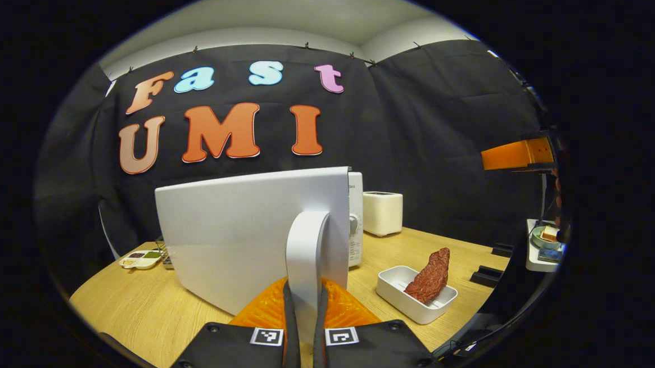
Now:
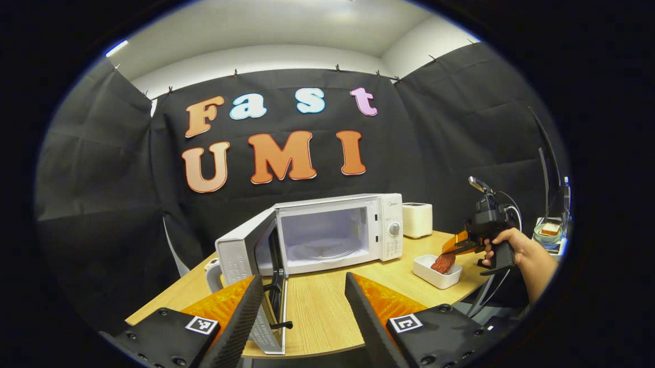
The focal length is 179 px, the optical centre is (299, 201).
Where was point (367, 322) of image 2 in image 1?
on the gripper
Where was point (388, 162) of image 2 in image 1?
[350, 144]
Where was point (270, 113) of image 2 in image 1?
[216, 85]
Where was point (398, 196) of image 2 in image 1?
[357, 175]
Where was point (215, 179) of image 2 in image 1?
[145, 158]
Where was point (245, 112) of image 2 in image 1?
[190, 84]
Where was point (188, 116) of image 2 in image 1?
[134, 93]
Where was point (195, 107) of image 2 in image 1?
[144, 84]
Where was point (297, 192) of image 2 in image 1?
[234, 173]
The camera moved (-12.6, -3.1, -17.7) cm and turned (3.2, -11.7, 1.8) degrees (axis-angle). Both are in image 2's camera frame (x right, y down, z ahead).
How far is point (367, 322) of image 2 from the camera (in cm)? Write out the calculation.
In image 1: it moves with the camera, so can't triangulate
Estimated depth ≈ 7.9 cm
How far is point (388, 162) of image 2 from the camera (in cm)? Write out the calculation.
In image 1: (350, 144)
Lens distortion: too large to triangulate
Estimated depth ≈ 107.3 cm
